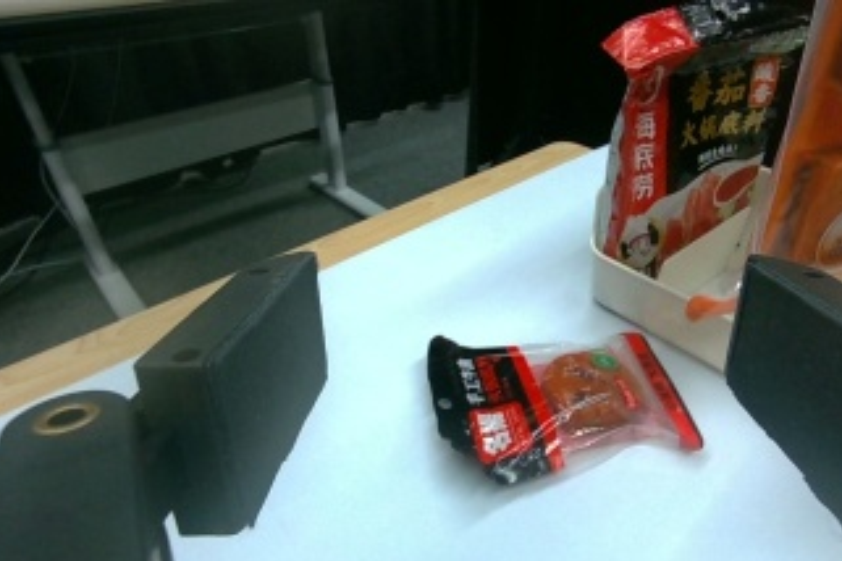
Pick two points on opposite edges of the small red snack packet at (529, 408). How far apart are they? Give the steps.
Real size ~ 14.8 cm
Edges: (437, 410), (683, 407)
Apparent size = sqrt((683 - 437)**2 + (410 - 407)**2) = 246 px
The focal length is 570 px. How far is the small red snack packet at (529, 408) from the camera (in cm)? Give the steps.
Distance = focal length * real size / apparent size = 570 * 14.8 / 246 = 34.3 cm
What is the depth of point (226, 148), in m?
1.705
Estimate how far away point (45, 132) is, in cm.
131.7
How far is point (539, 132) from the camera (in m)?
1.606
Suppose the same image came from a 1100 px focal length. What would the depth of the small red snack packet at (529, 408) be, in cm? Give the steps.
Distance = focal length * real size / apparent size = 1100 * 14.8 / 246 = 66.2 cm
